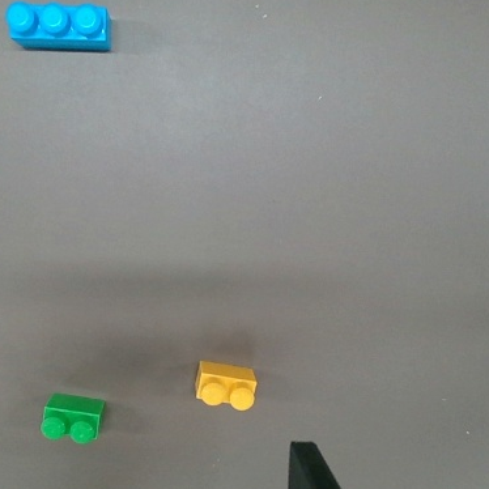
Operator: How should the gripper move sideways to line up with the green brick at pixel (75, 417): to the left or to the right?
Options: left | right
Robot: left
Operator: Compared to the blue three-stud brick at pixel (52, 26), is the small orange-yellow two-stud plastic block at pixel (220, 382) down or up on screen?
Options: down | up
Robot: down
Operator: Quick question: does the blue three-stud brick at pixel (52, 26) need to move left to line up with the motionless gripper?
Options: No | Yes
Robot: No
